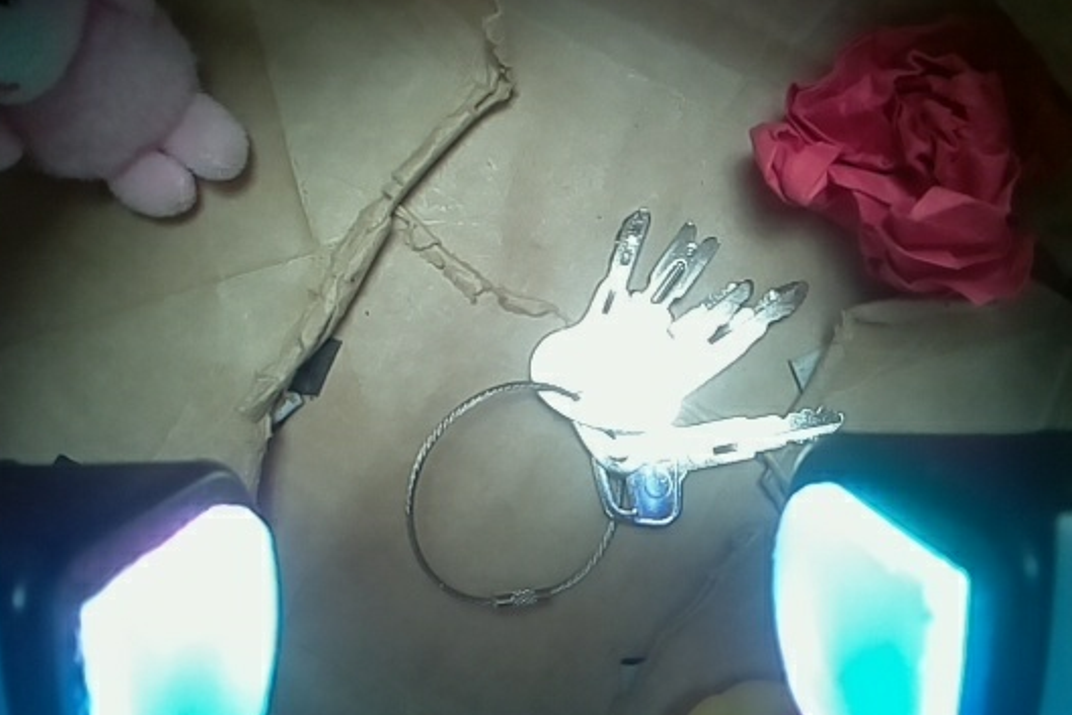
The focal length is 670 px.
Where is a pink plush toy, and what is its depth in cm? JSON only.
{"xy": [67, 51], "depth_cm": 11.9}
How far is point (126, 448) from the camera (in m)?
0.149
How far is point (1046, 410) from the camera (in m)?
0.143
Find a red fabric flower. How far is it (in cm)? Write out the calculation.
Location: (892, 146)
Opposite edges: (752, 136), (1019, 166)
Span in the image = √((1019 − 752)² + (166 − 136)²) = 269 px
Real span ≈ 4.7 cm
Depth = focal length × real span / span in the image = 670 × 4.7 / 269 = 11.7 cm
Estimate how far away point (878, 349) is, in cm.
14.7
